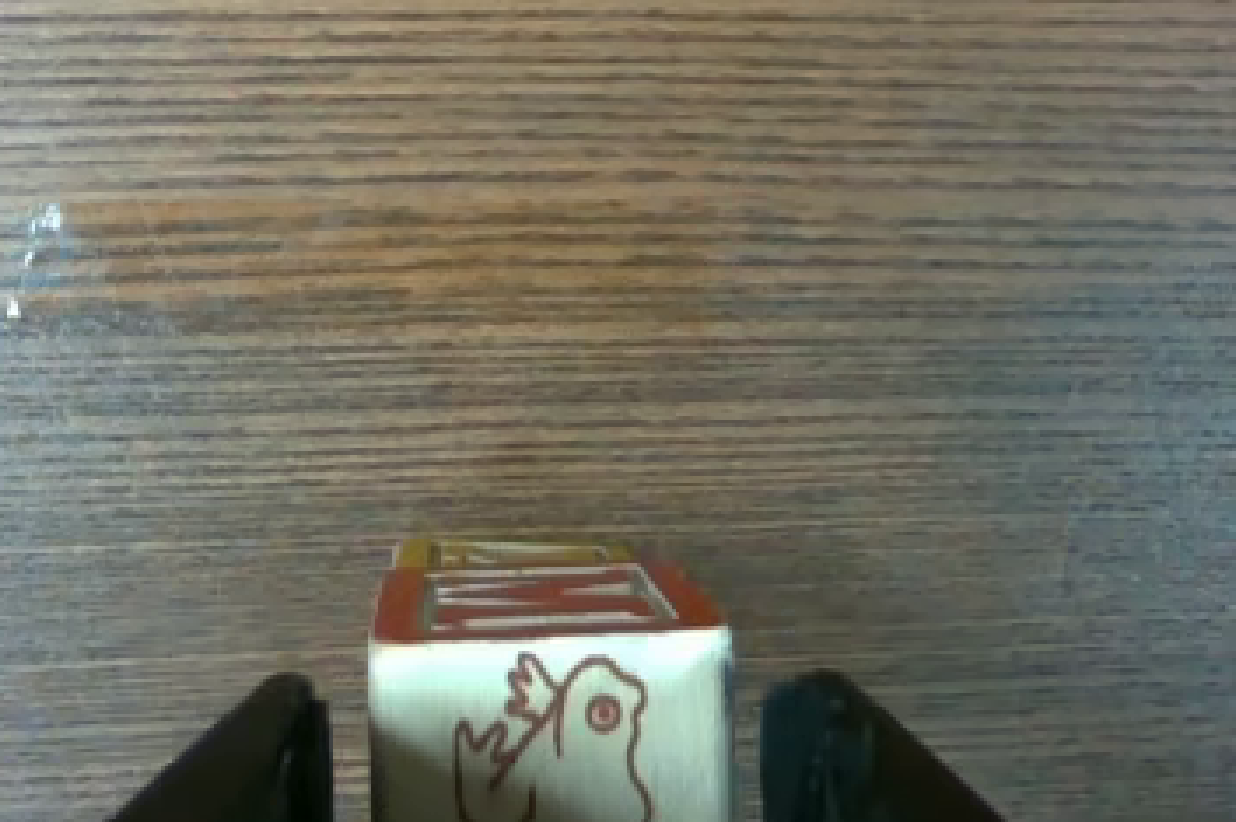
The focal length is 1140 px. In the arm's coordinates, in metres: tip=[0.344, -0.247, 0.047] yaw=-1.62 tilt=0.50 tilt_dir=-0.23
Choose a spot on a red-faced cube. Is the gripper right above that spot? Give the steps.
Red-faced cube: at (551, 736)
Where the gripper would land: (558, 733)
Gap right in the picture ≈ -0.001 m
Gap up in the picture ≈ 0.002 m
Picture right, in the arm's axes = (cos(yaw), sin(yaw)) = (cos(-1.62), sin(-1.62)) = (-0.049, -0.999)
Picture up, in the arm's axes = (-sin(yaw), cos(yaw)) = (0.999, -0.049)
Move = gap right · picture right + gap up · picture up = -0.001 · (-0.049, -0.999) + 0.002 · (0.999, -0.049) = (0.002, 0.001) m
New position = tip + move = (0.344, -0.247) + (0.002, 0.001) = (0.346, -0.246) m
Distance to move = √(0.002² + 0.001²) = 0.002 m
Lined up (within 0.02 m)? 0.002 < 0.02, so yes
